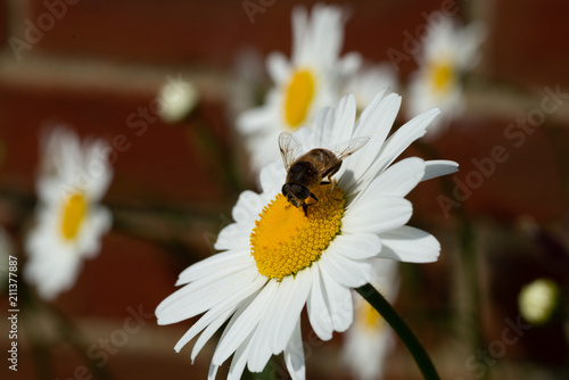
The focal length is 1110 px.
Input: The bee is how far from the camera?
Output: Roughly 0.179 m.
